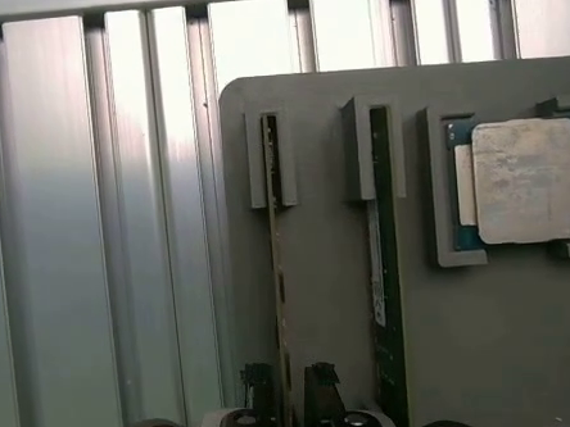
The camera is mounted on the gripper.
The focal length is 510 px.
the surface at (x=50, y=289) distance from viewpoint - 0.19 m.
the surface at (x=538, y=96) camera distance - 0.20 m.
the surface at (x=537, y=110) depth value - 0.20 m.
